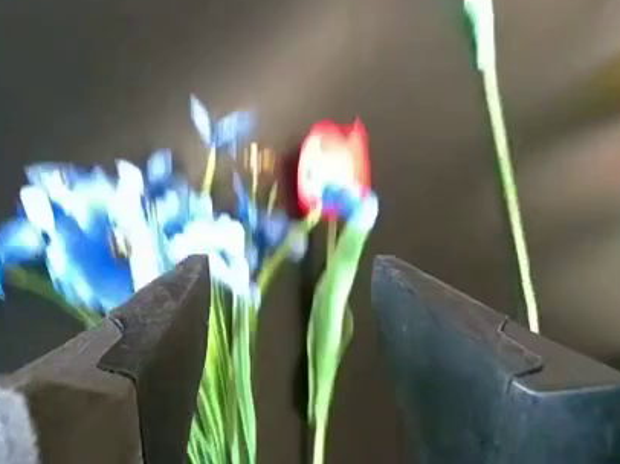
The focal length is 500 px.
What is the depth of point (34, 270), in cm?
20.8
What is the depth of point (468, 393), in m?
0.069
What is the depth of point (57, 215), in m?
0.215
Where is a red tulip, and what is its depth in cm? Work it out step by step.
Pixel: (335, 165)
Edges: (298, 167), (368, 162)
Size in the image = sqrt((368 - 298)^2 + (167 - 162)^2) = 70 px
Physical size: about 3.5 cm
Depth = focal length * physical size / size in the image = 500 * 3.5 / 70 = 25.0 cm
